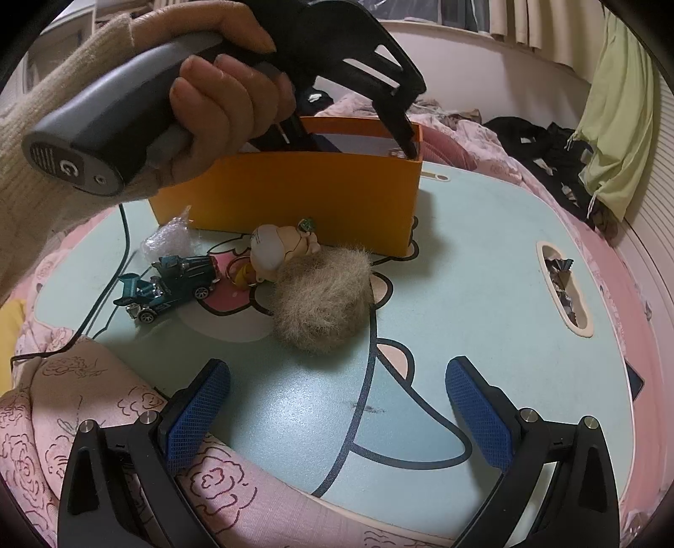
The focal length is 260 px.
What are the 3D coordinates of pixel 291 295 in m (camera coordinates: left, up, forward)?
(0.021, -0.003, 0.120)

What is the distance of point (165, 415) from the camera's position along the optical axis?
0.065 m

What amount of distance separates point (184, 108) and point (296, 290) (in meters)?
0.093

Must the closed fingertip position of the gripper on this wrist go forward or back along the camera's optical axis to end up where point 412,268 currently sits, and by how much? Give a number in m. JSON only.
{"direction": "forward", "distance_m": 0.038}

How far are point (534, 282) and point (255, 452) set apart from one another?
0.694ft

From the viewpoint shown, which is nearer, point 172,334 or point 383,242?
point 172,334

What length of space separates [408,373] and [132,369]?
0.524ft

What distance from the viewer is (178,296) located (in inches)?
5.62

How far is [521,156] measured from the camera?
2.583 ft

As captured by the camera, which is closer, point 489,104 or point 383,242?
point 383,242

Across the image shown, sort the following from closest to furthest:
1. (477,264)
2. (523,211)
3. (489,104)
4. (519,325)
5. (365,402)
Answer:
(365,402)
(519,325)
(477,264)
(523,211)
(489,104)

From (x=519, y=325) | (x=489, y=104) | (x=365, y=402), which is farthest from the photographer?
(x=489, y=104)

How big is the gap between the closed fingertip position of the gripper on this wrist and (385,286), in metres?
0.055

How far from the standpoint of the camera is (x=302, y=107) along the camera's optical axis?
1.084m

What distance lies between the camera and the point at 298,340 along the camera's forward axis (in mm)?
117

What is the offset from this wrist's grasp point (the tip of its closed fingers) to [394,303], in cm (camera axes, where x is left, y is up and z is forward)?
(-3.2, 2.8, 1.8)

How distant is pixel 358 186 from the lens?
14.3 cm

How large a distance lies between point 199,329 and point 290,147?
0.140 metres

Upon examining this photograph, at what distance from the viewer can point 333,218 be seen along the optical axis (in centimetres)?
16.4

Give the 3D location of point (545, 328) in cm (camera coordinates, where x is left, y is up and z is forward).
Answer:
(-13.7, -2.7, 12.7)

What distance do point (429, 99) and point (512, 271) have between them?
1.265 metres

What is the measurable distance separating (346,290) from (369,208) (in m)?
0.062

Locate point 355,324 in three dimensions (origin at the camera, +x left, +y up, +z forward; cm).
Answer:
(-1.0, -1.8, 12.8)

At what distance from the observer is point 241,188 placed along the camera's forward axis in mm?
163

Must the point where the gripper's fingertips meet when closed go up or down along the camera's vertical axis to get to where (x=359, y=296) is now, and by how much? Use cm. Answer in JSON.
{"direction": "up", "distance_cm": 3.2}

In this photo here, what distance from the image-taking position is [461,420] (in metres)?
0.098

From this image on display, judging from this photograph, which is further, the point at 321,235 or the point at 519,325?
the point at 321,235
